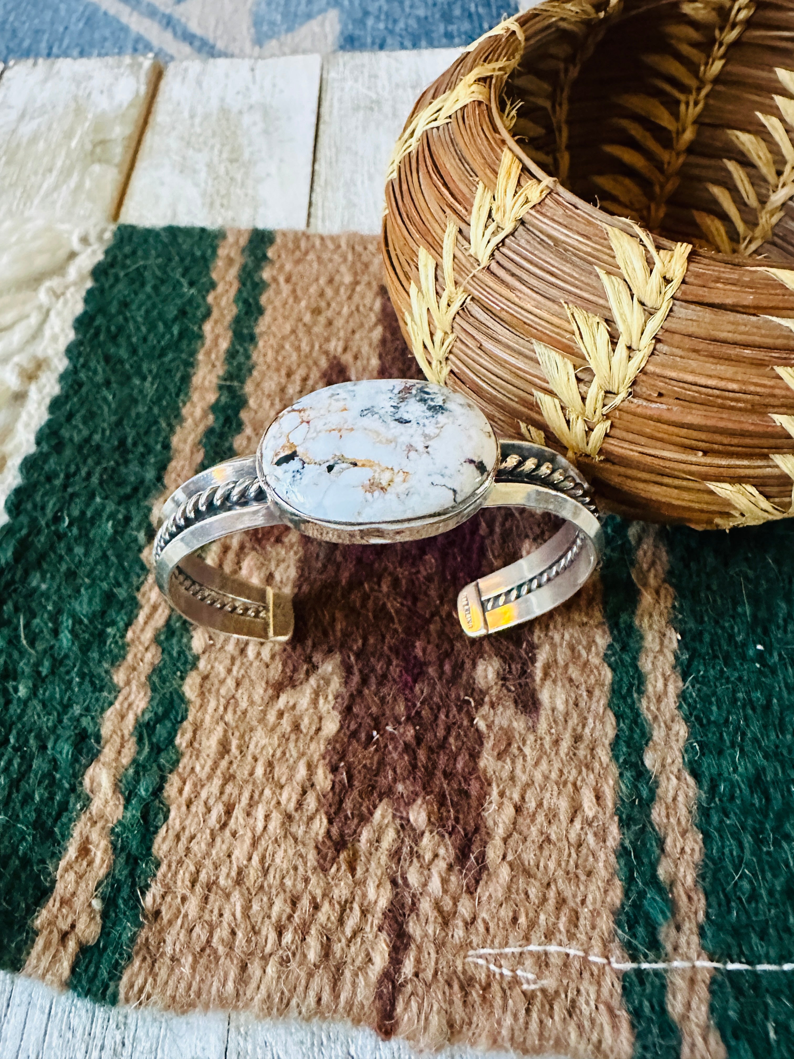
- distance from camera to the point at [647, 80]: 8.8 inches
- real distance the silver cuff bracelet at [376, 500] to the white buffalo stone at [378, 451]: 0.3 inches
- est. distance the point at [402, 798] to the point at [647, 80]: 5.5 inches
